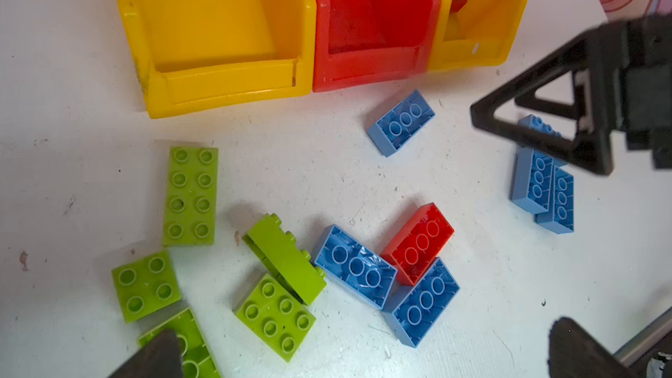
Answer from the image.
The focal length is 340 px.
- To slide the lime green brick @ (145, 281) toward the centre of the photo, which side of it should you push on, right or left? Answer in JSON.
- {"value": "left"}
- Would pulling the lime green lego @ (192, 172) to the left bring it closer to the centre of the photo? Answer in JSON.
- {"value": "no"}
- If the lime green brick @ (145, 281) slid a bit rightward in the camera's view, would the room between it and the gripper become larger or smaller? Answer in JSON.
- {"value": "smaller"}
- If this photo were rotated a quarter turn clockwise, which part would the lime green lego @ (192, 172) end up in, top or bottom? Answer in JSON.
- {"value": "top"}
